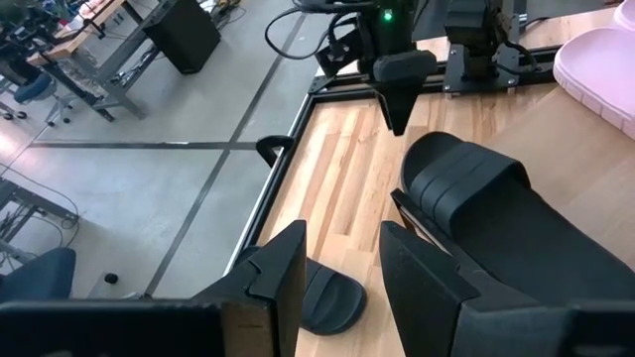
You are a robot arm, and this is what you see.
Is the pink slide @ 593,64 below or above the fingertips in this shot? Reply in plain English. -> In the shot, the pink slide @ 593,64 is above the fingertips.
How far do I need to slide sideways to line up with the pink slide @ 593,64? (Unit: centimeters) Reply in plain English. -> Compared with the fingertips, the pink slide @ 593,64 sits off to the side by 30.0 cm right.
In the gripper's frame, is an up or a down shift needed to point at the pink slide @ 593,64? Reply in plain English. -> To aim directly at the pink slide @ 593,64, the end effector must shift, in its own frame, up.
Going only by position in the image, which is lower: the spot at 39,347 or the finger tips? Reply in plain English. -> In the image, the spot at 39,347 appears lower than the finger tips.
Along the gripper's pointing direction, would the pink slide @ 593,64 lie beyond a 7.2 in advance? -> Yes.
